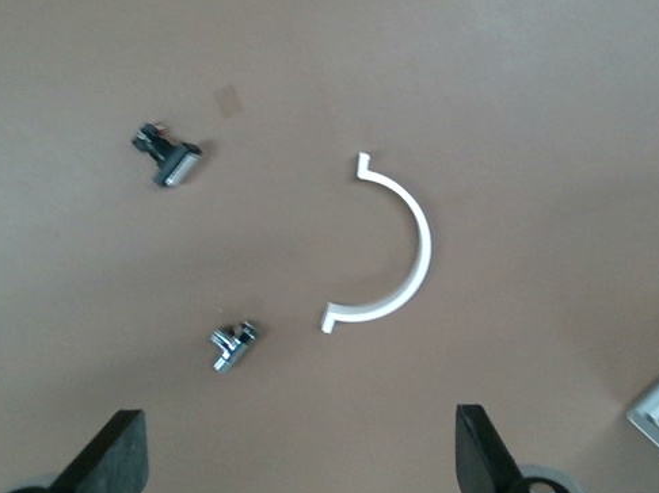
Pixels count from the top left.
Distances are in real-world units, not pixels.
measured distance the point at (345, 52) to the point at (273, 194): 16.3 cm.
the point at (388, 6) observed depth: 51.2 cm.
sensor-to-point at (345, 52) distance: 52.2 cm.
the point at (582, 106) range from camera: 53.1 cm.
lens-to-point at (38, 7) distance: 51.4 cm.
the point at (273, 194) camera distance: 55.2 cm.
